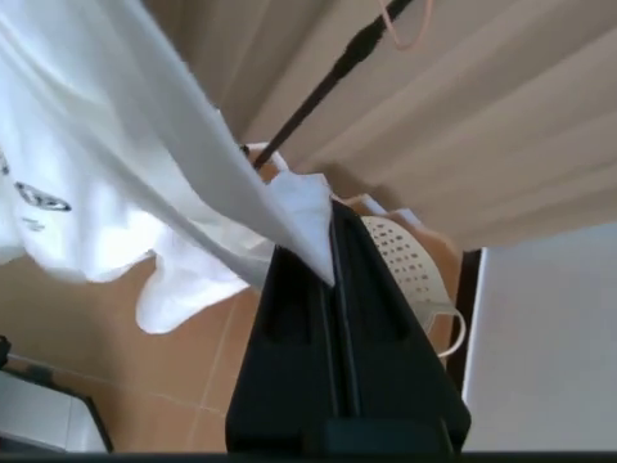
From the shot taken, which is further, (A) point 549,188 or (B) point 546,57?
(A) point 549,188

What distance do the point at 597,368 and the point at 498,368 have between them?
0.31 m

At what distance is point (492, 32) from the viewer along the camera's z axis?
0.79 m

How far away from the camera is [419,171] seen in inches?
50.42

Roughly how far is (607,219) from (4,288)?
1678 mm

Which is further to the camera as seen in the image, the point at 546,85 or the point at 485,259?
the point at 485,259

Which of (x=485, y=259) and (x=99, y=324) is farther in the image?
(x=485, y=259)

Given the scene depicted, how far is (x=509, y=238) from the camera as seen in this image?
1.51 m

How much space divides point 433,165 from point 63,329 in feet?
3.73

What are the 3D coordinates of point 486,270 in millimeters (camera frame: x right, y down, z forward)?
(669, 148, 1606)

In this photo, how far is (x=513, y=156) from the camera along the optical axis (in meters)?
1.09

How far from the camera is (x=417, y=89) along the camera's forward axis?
0.96 m

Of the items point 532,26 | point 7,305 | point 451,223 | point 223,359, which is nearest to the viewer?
point 532,26

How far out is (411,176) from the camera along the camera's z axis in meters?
1.32

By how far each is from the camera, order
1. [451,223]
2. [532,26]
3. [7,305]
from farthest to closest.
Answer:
[451,223] > [7,305] > [532,26]

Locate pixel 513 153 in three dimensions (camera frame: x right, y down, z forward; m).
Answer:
(0.519, -0.197, 1.082)

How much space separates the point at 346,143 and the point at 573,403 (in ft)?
3.17

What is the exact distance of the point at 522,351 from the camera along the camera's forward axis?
4.491 feet

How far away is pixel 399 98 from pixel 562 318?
85.4cm

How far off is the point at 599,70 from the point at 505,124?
217 mm

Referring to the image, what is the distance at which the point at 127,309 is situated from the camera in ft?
3.90

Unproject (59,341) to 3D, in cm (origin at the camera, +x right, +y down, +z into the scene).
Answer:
(-67.4, 29.9, 109.8)

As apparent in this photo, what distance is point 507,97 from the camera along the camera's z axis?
0.91 m
